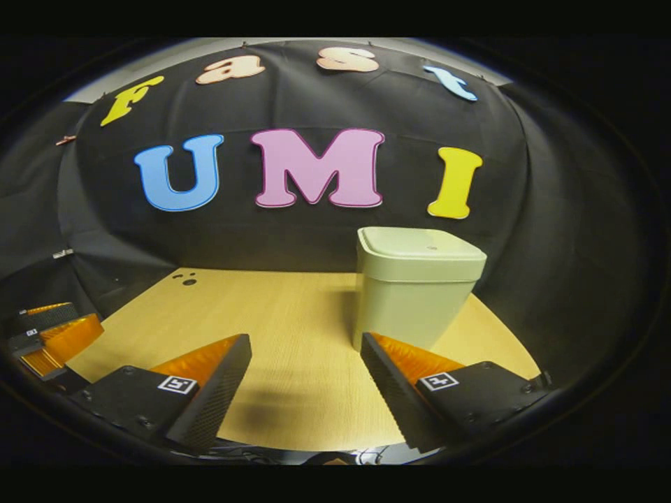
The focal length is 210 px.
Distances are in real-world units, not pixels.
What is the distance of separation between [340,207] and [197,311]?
1.837 ft

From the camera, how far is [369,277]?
0.317m

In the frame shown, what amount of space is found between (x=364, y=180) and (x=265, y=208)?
0.308 metres

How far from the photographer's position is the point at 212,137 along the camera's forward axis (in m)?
0.429

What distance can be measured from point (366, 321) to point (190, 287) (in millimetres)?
640

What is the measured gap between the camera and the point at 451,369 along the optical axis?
0.264ft

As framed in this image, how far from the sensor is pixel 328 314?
573mm

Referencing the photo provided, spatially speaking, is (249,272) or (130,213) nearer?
(130,213)

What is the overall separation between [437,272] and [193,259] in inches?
31.48

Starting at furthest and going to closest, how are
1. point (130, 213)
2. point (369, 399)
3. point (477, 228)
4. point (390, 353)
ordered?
point (477, 228) > point (130, 213) > point (369, 399) > point (390, 353)

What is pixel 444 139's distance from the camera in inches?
19.21

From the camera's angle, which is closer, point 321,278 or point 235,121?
point 235,121

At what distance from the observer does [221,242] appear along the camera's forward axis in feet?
2.149

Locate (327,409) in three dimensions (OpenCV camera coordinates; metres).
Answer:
(0.001, 0.315, 0.272)

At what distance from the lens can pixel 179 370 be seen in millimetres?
66

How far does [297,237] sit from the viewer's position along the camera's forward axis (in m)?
0.679

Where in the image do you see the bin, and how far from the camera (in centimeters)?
(414, 290), 31.2 centimeters

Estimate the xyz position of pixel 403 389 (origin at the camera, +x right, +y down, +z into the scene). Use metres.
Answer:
(0.035, 0.068, 0.071)
